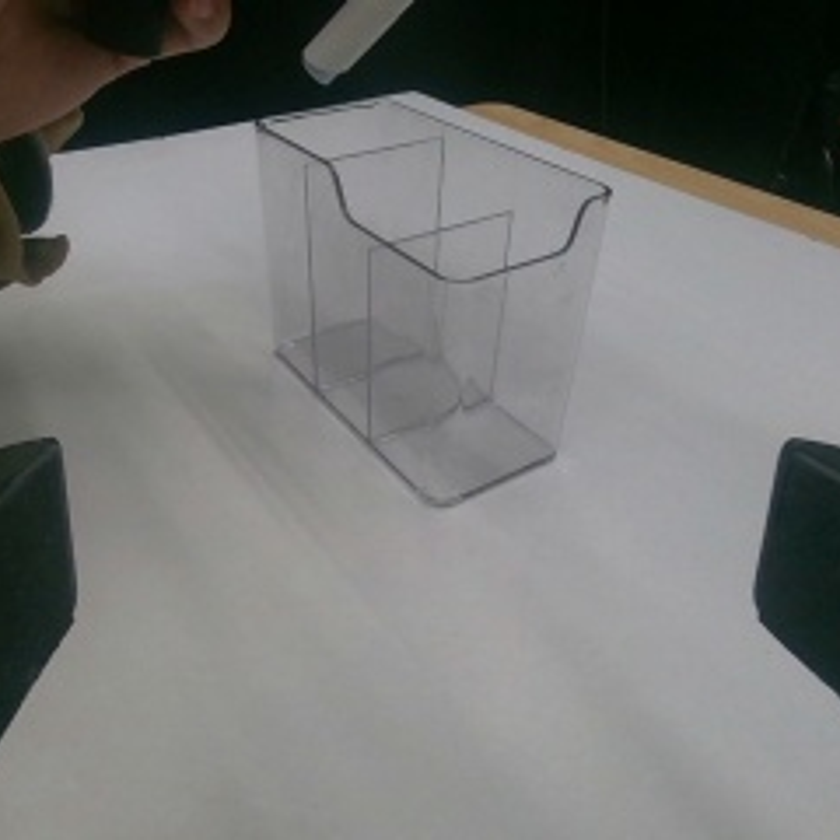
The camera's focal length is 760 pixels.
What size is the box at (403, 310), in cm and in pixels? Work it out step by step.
Physical size ≈ 12.4 cm
Edges: (375, 448), (443, 122)
Size in the image = √((443 − 375)² + (448 − 122)²) = 333 px
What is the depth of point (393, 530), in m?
0.255
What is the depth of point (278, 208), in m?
0.286
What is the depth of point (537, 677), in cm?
20.8
